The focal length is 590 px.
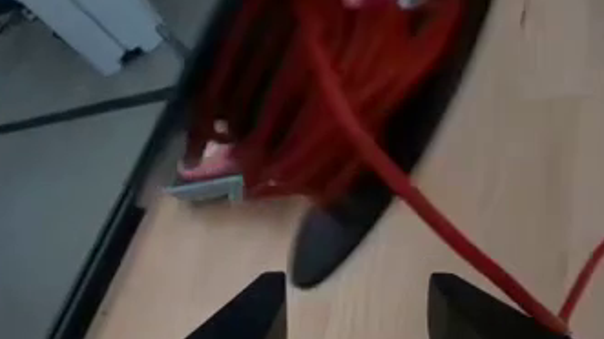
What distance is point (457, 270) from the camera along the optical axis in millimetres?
325

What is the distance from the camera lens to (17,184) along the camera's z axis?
102.00 inches

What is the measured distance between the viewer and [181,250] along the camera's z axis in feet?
1.50

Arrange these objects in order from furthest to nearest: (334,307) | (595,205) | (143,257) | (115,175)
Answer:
(115,175), (143,257), (334,307), (595,205)

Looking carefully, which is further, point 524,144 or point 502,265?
point 524,144

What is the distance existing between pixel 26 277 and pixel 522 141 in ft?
6.92

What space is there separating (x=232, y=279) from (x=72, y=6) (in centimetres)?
237.5

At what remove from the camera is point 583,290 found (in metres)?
0.28

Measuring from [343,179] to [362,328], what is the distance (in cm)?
25.8

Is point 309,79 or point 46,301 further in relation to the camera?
point 46,301

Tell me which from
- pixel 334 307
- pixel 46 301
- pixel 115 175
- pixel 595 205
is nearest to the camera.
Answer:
pixel 595 205

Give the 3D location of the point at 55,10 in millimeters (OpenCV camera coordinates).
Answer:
(-1017, -658, 2471)

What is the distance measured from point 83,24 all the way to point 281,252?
2442 millimetres

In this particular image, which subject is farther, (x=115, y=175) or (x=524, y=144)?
(x=115, y=175)

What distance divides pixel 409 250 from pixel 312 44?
275mm

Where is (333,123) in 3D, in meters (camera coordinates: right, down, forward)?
(0.005, -0.007, 0.090)

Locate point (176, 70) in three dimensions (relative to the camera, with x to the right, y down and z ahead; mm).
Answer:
(-522, -410, 2478)

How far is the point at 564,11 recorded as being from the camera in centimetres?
40.0

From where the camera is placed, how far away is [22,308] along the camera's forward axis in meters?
1.99

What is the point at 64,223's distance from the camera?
2.19 m

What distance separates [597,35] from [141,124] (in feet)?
7.01

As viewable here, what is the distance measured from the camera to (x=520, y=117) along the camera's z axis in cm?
36.6

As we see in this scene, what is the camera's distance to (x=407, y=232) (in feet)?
1.17
